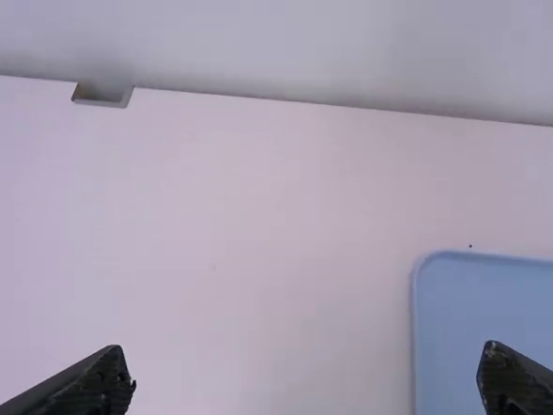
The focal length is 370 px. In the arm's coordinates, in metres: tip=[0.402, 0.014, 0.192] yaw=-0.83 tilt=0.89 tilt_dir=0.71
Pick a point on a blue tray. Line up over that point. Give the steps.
Blue tray: at (535, 305)
Where the gripper would land: (293, 391)
Error right in the image ≈ 0.225 m
Error up in the image ≈ 0.072 m
Image right, in the arm's axes = (cos(yaw), sin(yaw)) = (cos(-0.83), sin(-0.83)) = (0.675, -0.738)
Image up, in the arm's axes = (-sin(yaw), cos(yaw)) = (0.738, 0.675)
Move = error right × image right + error up × image up = 0.225 × (0.675, -0.738) + 0.072 × (0.738, 0.675) = (0.205, -0.117) m
New position = tip + move = (0.402, 0.014) + (0.205, -0.117) = (0.607, -0.103) m
Distance to move = √(0.205² + (-0.117)²) = 0.236 m
Lined up already (within 0.02 m)? 0.236 ≥ 0.02, so no
